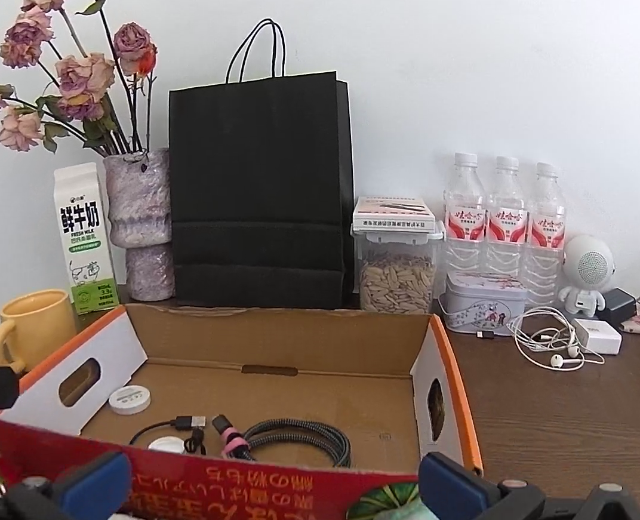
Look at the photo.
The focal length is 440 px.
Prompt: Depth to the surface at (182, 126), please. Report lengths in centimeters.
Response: 59.6 cm.

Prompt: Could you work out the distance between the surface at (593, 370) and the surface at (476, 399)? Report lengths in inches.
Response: 7.2 in.

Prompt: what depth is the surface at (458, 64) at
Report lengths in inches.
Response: 23.4 in.

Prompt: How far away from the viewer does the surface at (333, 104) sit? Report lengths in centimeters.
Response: 53.4 cm.

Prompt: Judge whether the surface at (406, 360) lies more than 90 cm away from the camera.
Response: No.

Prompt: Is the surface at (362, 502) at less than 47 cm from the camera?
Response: Yes.

